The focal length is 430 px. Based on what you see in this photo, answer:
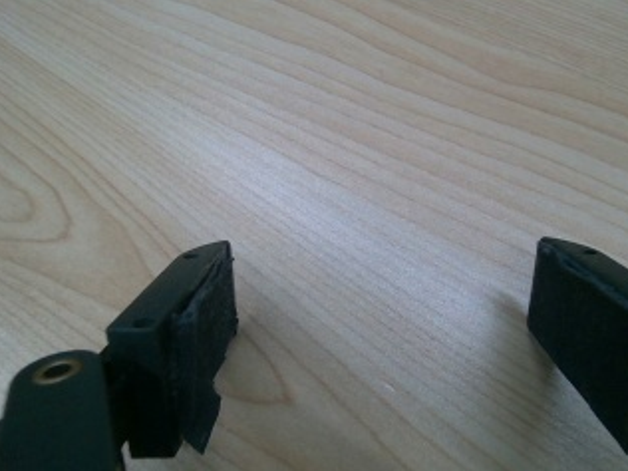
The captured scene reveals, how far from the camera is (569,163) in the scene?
128 millimetres

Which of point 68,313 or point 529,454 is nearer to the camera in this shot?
point 529,454

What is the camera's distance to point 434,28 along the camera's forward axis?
159 mm

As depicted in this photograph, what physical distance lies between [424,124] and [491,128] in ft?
0.072

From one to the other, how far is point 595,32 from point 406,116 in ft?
0.271

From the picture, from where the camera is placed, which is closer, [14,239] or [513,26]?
[14,239]

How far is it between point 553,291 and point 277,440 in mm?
70

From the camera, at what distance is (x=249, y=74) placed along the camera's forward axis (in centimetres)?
15.3

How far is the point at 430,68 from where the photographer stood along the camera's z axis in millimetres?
151

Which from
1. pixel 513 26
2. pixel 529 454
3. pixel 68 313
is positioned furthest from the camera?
pixel 513 26

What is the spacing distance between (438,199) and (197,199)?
7.2cm

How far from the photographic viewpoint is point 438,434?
9.9 centimetres

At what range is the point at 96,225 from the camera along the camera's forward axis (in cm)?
13.4

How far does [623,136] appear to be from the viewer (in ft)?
0.427

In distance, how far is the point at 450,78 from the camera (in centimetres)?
14.8

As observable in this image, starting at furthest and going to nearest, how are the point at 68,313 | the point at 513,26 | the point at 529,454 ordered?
1. the point at 513,26
2. the point at 68,313
3. the point at 529,454

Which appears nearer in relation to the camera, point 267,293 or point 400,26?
point 267,293

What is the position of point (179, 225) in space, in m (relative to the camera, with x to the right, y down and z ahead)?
(-0.039, -0.003, 0.129)

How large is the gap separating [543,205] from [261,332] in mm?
89

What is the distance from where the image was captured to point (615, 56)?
0.145 m

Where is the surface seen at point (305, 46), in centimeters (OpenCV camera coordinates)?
(-0.3, -6.9, 15.9)

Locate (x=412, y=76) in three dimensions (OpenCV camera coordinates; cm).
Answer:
(3.5, -5.6, 14.9)

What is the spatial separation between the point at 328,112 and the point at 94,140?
7.8cm
